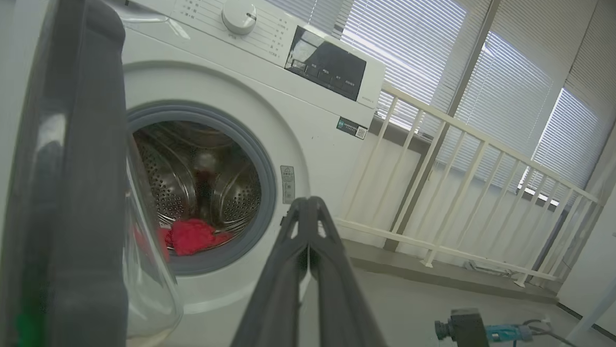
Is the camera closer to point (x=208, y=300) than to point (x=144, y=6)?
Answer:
no
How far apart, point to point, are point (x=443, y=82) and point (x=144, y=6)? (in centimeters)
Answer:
150 cm
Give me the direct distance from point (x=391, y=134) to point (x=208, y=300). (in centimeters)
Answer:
112 cm
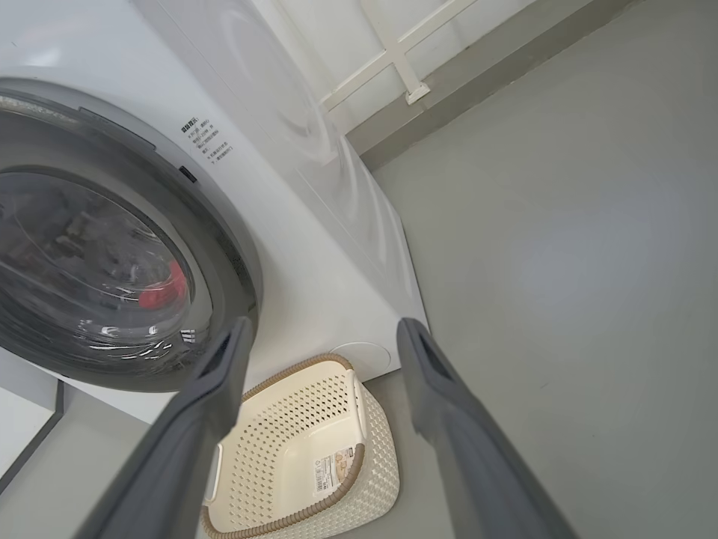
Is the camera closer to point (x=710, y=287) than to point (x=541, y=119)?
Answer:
yes
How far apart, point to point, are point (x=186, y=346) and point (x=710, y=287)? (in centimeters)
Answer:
64 cm
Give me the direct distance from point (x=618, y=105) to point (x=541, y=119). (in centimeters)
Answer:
13 cm
